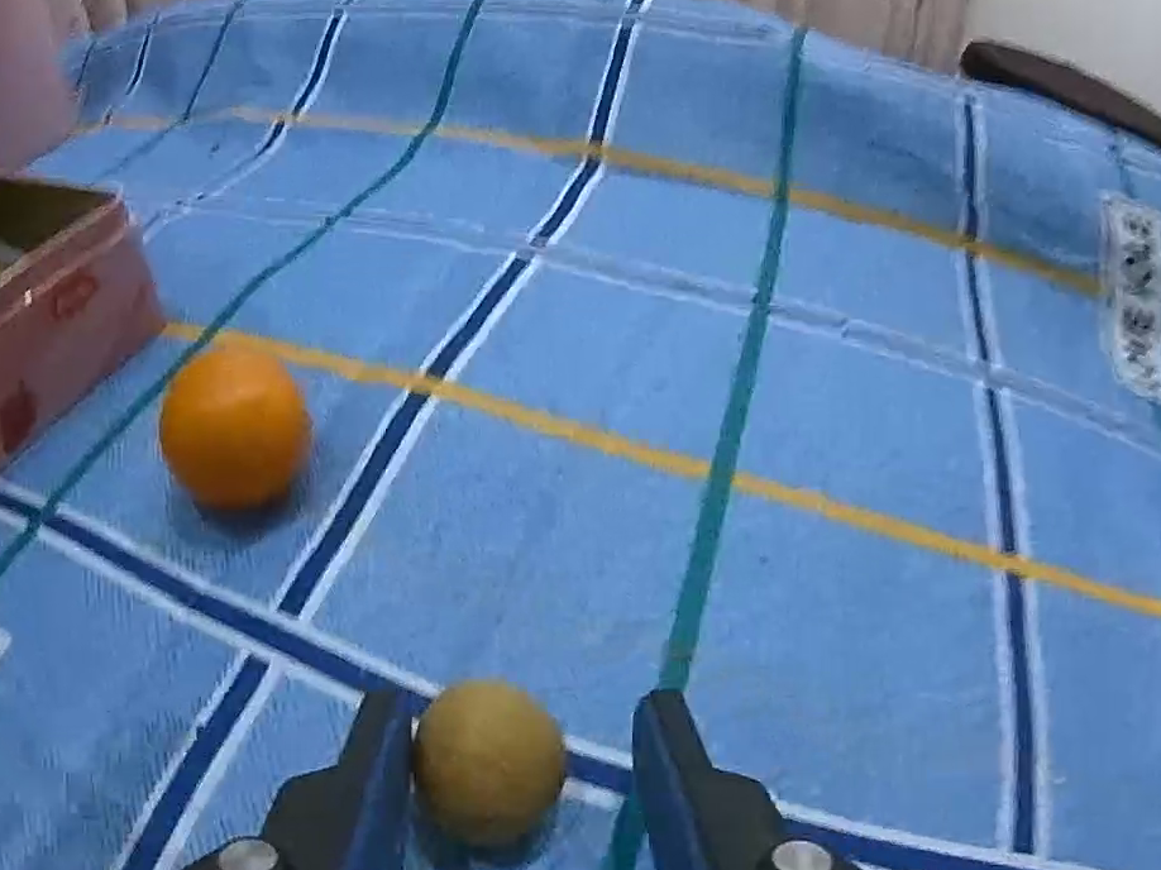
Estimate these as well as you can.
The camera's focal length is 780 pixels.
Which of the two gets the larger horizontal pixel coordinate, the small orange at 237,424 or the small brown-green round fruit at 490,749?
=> the small brown-green round fruit
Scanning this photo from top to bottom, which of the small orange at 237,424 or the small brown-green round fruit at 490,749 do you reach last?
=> the small brown-green round fruit
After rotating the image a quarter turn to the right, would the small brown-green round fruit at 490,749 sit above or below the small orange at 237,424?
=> below
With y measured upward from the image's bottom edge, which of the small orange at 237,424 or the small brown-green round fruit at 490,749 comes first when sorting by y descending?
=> the small orange
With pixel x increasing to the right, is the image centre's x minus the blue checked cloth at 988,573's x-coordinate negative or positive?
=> negative
